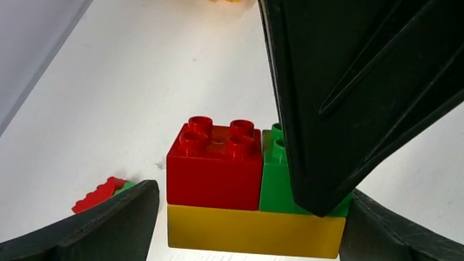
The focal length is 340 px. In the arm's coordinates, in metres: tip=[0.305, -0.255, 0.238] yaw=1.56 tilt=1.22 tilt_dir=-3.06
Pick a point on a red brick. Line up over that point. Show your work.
Red brick: pixel (215, 166)
Where the gripper would land: (241, 189)
Offset right in the picture ≈ 0.003 m
Offset up in the picture ≈ -0.001 m
Picture right, in the arm's axes = (cos(yaw), sin(yaw)) = (cos(1.56), sin(1.56)) = (0.011, 1.000)
Picture up, in the arm's axes = (-sin(yaw), cos(yaw)) = (-1.000, 0.011)
Move = offset right × picture right + offset up × picture up = 0.003 × (0.011, 1.000) + (-0.001) × (-1.000, 0.011) = (0.001, 0.003) m
New position = tip + move = (0.305, -0.255) + (0.001, 0.003) = (0.306, -0.252) m
Distance to move = √(0.001² + 0.003²) = 0.003 m
Lined up before moving (within 0.02 m)? 0.003 < 0.02, so yes
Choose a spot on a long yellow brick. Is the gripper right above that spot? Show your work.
Long yellow brick: pixel (253, 233)
Where the gripper would land: (241, 189)
Offset right in the picture ≈ 0.010 m
Offset up in the picture ≈ -0.021 m
Picture right, in the arm's axes = (cos(yaw), sin(yaw)) = (cos(1.56), sin(1.56)) = (0.011, 1.000)
Picture up, in the arm's axes = (-sin(yaw), cos(yaw)) = (-1.000, 0.011)
Move = offset right × picture right + offset up × picture up = 0.010 × (0.011, 1.000) + (-0.021) × (-1.000, 0.011) = (0.021, 0.010) m
New position = tip + move = (0.305, -0.255) + (0.021, 0.010) = (0.326, -0.245) m
Distance to move = √(0.021² + 0.010²) = 0.023 m
Lined up (within 0.02 m)? 0.023 ≥ 0.02, so no
